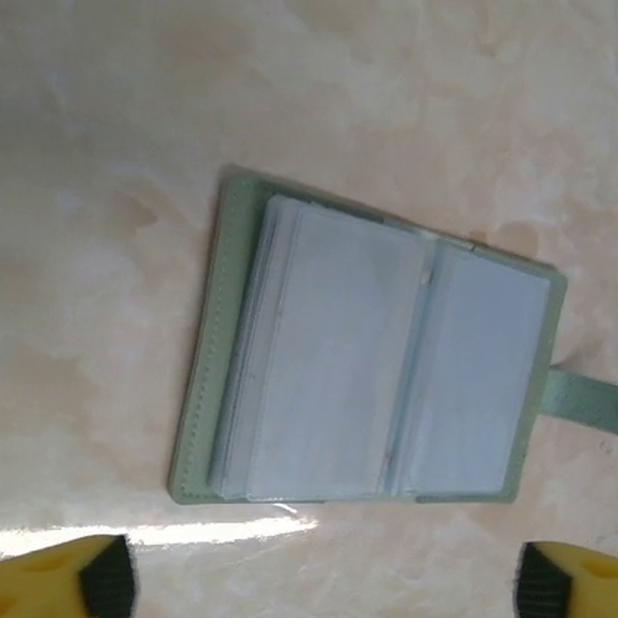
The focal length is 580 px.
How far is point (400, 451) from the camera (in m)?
0.217
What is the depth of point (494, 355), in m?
0.234
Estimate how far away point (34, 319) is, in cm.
15.5
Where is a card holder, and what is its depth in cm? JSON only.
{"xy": [368, 359], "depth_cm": 20.2}
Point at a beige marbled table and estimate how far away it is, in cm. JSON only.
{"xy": [40, 220], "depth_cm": 15.1}
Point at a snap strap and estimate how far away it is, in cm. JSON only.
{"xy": [609, 403], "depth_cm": 25.4}
